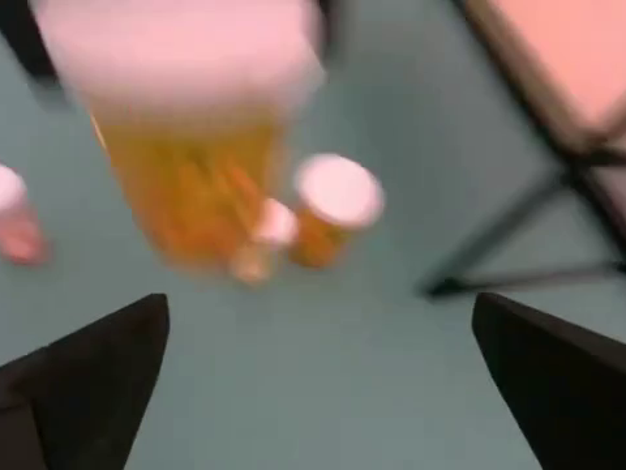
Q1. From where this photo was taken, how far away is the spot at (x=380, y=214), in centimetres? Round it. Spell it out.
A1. thirty-two centimetres

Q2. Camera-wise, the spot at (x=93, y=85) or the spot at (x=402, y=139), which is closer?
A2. the spot at (x=93, y=85)

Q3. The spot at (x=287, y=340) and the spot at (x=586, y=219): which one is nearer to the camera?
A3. the spot at (x=287, y=340)

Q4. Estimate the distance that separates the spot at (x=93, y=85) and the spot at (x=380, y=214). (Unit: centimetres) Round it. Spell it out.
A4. twenty-seven centimetres

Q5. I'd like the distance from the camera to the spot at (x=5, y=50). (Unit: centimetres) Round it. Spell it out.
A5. thirty centimetres

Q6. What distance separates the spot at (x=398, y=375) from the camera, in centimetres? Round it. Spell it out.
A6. twenty-six centimetres

